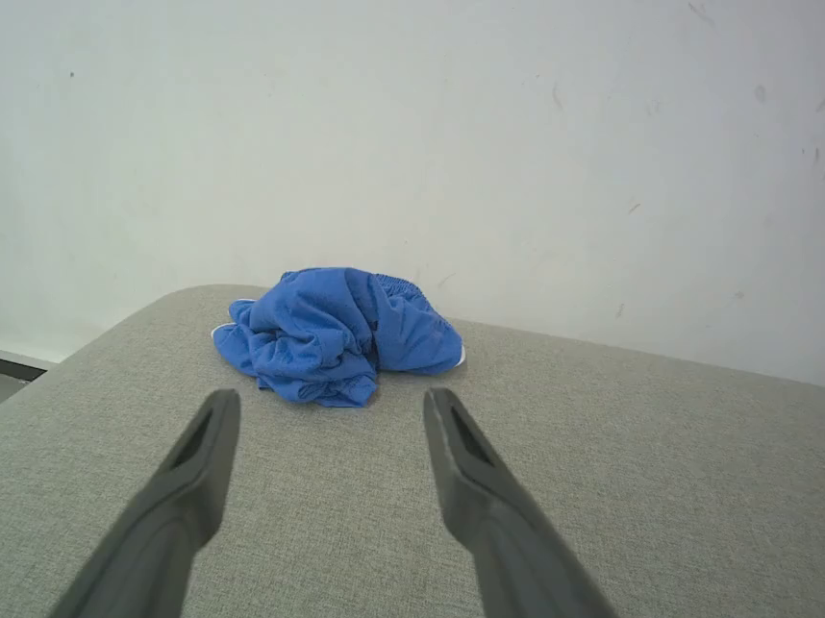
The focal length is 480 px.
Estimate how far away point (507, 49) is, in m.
0.505
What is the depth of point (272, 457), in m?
0.303
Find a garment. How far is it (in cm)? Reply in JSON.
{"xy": [345, 323], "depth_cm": 33.2}
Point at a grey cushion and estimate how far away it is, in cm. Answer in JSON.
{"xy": [747, 493], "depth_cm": 28.8}
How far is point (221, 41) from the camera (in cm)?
57.4
